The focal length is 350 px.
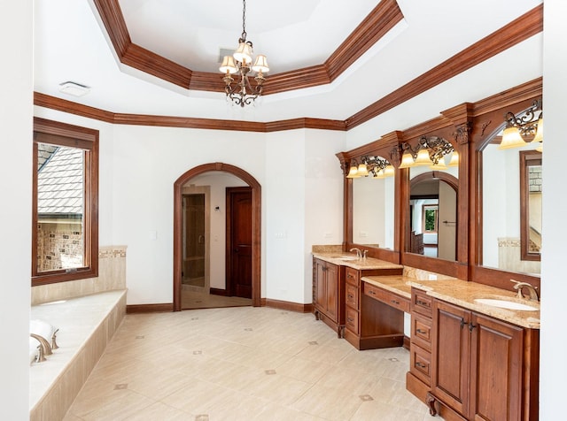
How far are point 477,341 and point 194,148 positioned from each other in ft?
14.7

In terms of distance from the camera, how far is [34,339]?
278 centimetres

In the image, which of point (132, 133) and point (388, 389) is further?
point (132, 133)

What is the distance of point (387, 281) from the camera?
3.70 metres

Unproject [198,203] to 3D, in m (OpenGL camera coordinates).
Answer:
(-1.85, 0.15, -7.71)

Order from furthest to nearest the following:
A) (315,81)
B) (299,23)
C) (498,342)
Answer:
(315,81) → (299,23) → (498,342)

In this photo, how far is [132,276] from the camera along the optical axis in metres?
5.20

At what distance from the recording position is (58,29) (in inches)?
112

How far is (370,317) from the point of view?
3938 millimetres

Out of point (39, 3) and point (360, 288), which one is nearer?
point (39, 3)

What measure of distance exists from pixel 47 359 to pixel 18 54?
2.64 meters

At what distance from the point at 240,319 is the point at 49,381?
9.31 ft

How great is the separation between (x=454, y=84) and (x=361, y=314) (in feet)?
8.31

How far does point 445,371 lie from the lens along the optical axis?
257cm

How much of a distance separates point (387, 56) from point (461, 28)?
0.68m

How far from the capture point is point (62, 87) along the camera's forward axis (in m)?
4.06

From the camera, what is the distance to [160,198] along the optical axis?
532 cm

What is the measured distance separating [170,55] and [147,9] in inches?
32.7

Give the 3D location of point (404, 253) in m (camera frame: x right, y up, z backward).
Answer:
(1.40, -0.50, -4.09)

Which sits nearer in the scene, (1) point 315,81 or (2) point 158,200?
(1) point 315,81

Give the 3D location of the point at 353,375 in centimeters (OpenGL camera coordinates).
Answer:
(65, -155, -331)

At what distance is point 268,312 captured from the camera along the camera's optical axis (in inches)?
211

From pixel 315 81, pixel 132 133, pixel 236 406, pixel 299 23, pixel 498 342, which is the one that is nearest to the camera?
pixel 498 342
